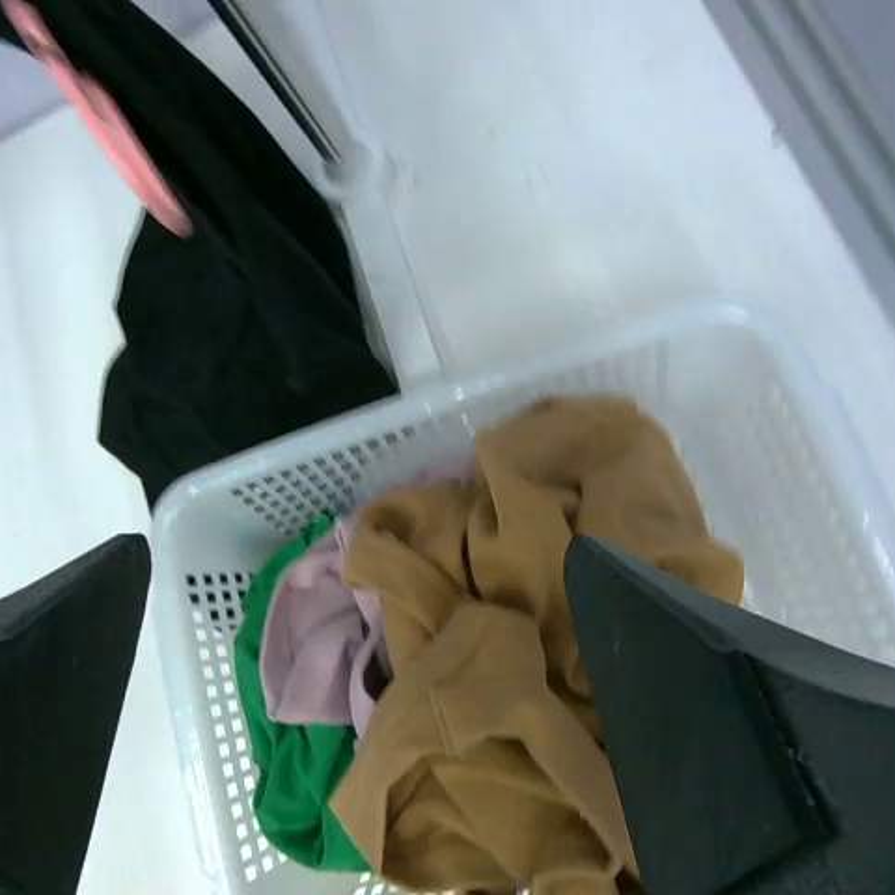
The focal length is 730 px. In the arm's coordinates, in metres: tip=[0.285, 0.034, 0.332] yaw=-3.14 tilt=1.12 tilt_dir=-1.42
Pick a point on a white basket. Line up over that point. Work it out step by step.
White basket: at (789, 489)
Where the gripper would land: (481, 590)
Offset right in the picture ≈ 0.147 m
Offset up in the picture ≈ 0.051 m
Picture right, in the arm's axes = (cos(yaw), sin(yaw)) = (cos(-3.14), sin(-3.14)) = (-1.000, -0.002)
Picture up, in the arm's axes = (-sin(yaw), cos(yaw)) = (0.002, -1.000)
Move = offset right × picture right + offset up × picture up = 0.147 × (-1.000, -0.002) + 0.051 × (0.002, -1.000) = (-0.147, -0.051) m
Target = tip + move = (0.285, 0.034) + (-0.147, -0.051) = (0.138, -0.017) m
Length of the move = √((-0.147)² + (-0.051)²) = 0.156 m
Lined up to begin with (within 0.02 m)? 0.156 ≥ 0.02, so no
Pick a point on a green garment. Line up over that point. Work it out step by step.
Green garment: at (304, 759)
Where the gripper would land: (481, 590)
Offset right in the picture ≈ -0.098 m
Offset up in the picture ≈ -0.081 m
Picture right, in the arm's axes = (cos(yaw), sin(yaw)) = (cos(-3.14), sin(-3.14)) = (-1.000, -0.002)
Picture up, in the arm's axes = (-sin(yaw), cos(yaw)) = (0.002, -1.000)
Move = offset right × picture right + offset up × picture up = -0.098 × (-1.000, -0.002) + (-0.081) × (0.002, -1.000) = (0.098, 0.081) m
Target = tip + move = (0.285, 0.034) + (0.098, 0.081) = (0.383, 0.115) m
Length of the move = √(0.098² + 0.081²) = 0.127 m
Lined up to begin with (within 0.02 m)? 0.127 ≥ 0.02, so no
